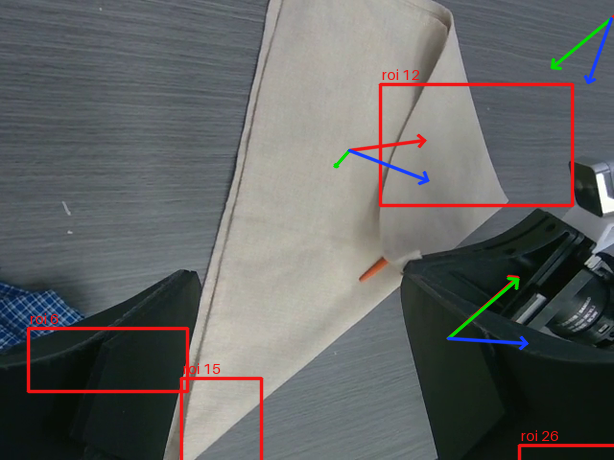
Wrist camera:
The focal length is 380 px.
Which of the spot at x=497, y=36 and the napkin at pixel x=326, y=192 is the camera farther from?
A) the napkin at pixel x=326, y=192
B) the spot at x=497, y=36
B
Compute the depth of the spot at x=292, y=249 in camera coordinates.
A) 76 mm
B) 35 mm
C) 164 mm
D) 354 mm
D
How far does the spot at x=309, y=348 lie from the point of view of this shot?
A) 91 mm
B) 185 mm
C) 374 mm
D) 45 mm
C
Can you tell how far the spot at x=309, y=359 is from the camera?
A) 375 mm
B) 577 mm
A
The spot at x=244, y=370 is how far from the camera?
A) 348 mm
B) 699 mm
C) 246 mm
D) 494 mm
A
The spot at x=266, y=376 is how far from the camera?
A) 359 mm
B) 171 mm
A
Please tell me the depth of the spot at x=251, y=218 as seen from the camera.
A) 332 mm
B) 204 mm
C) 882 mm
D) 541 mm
A
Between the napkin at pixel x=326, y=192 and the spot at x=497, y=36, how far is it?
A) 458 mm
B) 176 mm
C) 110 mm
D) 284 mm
D
